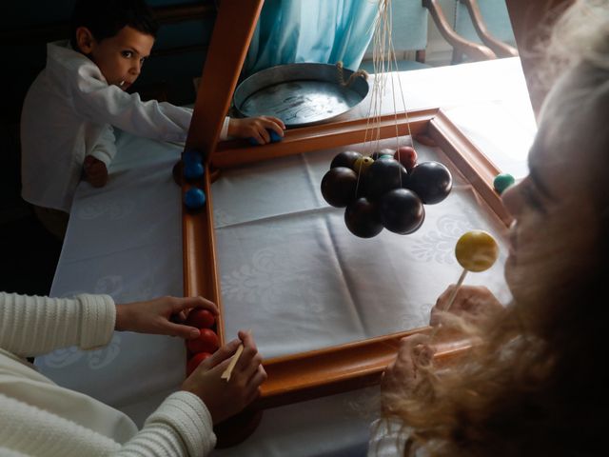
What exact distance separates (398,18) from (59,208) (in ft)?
4.92

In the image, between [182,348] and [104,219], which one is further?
[104,219]

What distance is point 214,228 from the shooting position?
795mm

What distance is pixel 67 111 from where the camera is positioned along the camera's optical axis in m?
1.05

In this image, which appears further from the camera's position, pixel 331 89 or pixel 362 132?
pixel 331 89

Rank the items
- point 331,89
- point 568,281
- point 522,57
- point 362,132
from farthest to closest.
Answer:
point 331,89
point 362,132
point 522,57
point 568,281

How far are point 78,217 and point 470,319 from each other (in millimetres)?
698

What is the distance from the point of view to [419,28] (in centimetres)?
194

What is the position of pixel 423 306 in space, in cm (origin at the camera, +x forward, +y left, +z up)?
(65, -16, -11)

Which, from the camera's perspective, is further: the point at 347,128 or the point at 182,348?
the point at 347,128

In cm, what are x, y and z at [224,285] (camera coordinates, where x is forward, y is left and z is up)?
(70, 12, -8)

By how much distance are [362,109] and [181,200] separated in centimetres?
47

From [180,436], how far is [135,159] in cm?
69

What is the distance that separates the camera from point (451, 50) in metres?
2.47

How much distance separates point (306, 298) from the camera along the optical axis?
0.67 m

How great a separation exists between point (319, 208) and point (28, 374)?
50 centimetres

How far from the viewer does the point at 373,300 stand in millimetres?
660

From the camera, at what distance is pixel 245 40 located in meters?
0.75

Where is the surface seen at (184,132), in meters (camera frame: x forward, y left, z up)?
(1.01, 0.26, 0.21)

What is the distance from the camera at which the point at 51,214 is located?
3.88ft

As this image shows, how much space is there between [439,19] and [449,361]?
5.07 ft

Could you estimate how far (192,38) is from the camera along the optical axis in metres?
1.68

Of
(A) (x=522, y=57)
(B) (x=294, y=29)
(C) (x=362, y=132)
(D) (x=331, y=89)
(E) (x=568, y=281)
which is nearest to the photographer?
(E) (x=568, y=281)
